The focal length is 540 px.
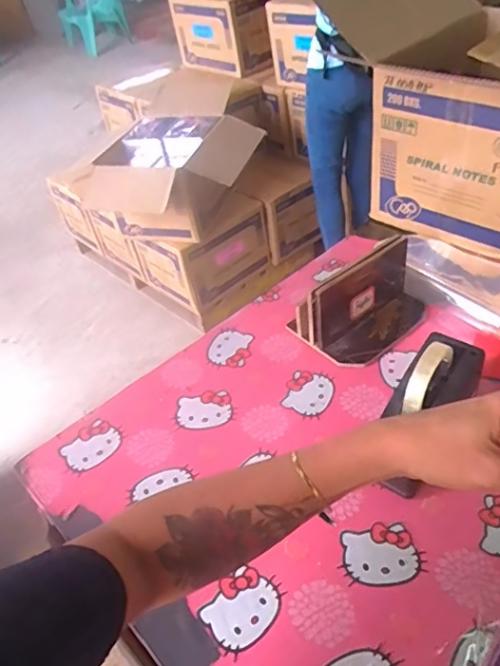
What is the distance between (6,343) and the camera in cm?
255.6

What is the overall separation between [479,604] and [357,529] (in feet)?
0.481

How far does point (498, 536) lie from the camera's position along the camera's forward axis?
0.590 meters

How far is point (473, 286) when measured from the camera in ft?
2.918

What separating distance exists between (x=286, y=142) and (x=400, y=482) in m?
2.280

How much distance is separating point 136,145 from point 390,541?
1.891 m

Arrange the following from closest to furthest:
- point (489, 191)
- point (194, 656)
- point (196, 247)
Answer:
1. point (194, 656)
2. point (489, 191)
3. point (196, 247)

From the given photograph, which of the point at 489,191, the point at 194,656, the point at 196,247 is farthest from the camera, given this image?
the point at 196,247

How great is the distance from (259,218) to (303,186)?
0.262m

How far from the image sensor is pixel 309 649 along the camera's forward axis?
1.749 ft

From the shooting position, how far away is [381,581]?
0.571 meters

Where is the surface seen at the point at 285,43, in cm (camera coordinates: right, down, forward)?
(16.2, -127.1, 237.4)

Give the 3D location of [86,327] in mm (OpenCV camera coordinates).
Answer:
(-736, -24, 2493)

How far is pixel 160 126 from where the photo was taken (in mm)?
2182

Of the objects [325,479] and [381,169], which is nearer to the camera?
[325,479]

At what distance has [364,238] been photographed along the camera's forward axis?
1.082m

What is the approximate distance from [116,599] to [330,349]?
0.564 m

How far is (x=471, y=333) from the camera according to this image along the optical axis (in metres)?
0.837

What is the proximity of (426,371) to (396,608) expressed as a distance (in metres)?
0.261

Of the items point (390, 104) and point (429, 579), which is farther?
point (390, 104)

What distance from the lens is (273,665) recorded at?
52.8 centimetres

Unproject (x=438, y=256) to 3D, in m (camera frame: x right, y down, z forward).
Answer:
(0.373, -0.151, 1.037)

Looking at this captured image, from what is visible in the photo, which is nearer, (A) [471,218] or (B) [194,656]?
(B) [194,656]
